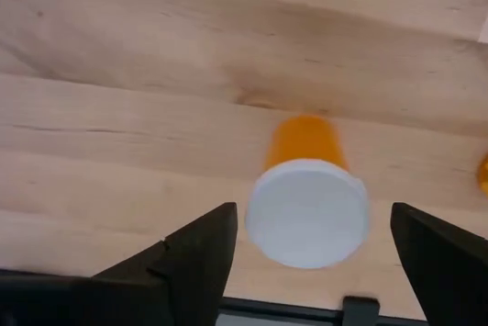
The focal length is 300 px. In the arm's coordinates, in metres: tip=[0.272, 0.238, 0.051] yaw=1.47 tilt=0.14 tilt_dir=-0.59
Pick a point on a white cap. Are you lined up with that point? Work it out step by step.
White cap: pixel (306, 219)
Where the gripper would land: (317, 213)
Error right in the picture ≈ -0.004 m
Error up in the picture ≈ 0.000 m
Picture right, in the arm's axes = (cos(yaw), sin(yaw)) = (cos(1.47), sin(1.47)) = (0.101, 0.995)
Picture up, in the arm's axes = (-sin(yaw), cos(yaw)) = (-0.995, 0.101)
Move = error right * picture right + error up * picture up = -0.004 * (0.101, 0.995) + 0.000 * (-0.995, 0.101) = (0.000, -0.004) m
New position = tip + move = (0.272, 0.238) + (0.000, -0.004) = (0.272, 0.234) m
Length of the move = sqrt(0.000^2 + (-0.004)^2) = 0.004 m
Lined up (within 0.02 m)? 0.004 < 0.02, so yes
